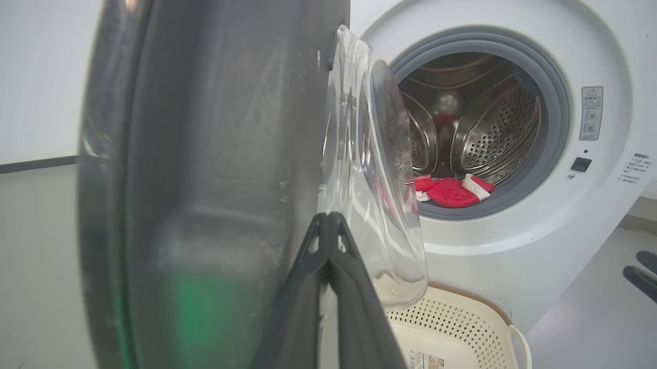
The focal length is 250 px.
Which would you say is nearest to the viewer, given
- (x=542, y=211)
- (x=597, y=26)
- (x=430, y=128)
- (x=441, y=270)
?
(x=597, y=26)

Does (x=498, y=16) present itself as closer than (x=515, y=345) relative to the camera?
Yes

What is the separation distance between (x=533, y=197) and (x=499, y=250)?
119 millimetres

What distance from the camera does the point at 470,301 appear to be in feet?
1.745

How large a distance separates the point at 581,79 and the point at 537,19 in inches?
4.10

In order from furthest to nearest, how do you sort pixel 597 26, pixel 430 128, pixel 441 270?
pixel 430 128 > pixel 441 270 > pixel 597 26

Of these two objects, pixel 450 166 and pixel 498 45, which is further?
pixel 450 166

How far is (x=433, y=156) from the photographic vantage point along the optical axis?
2.636 ft

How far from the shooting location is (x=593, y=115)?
0.340 m

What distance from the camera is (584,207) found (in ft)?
1.261

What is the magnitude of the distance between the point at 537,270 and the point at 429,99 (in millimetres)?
500

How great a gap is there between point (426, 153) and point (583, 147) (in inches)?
17.92

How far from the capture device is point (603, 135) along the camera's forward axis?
0.345 meters

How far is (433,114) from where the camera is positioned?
747 mm

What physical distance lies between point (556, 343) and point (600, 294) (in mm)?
290

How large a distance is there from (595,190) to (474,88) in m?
0.378

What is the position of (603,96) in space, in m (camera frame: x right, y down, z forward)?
(0.386, -0.116, 0.325)

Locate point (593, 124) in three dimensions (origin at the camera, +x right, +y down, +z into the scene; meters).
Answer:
(0.389, -0.080, 0.345)

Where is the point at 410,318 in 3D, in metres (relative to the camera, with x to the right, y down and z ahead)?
(0.201, 0.340, 0.602)

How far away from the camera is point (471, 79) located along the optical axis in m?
0.634

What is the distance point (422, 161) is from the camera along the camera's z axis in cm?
82.0

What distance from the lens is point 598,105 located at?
333 mm

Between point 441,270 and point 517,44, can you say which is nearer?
point 517,44
